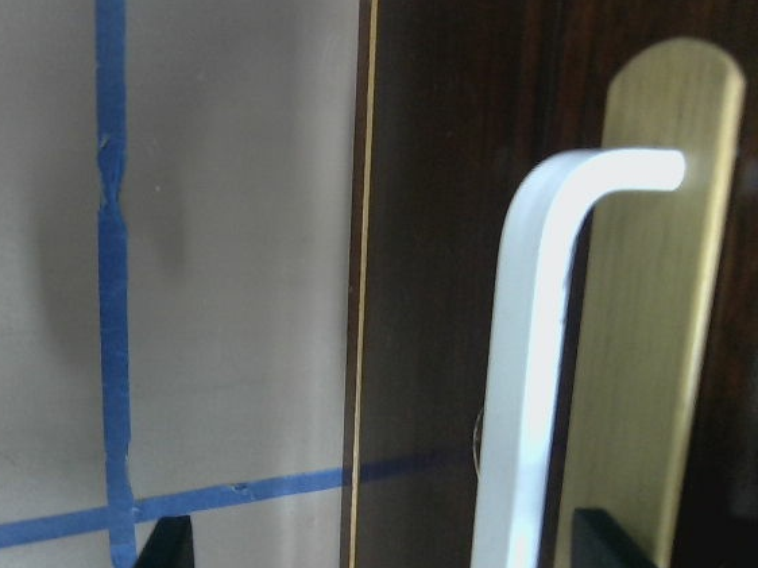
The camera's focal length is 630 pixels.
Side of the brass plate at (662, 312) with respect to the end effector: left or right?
right

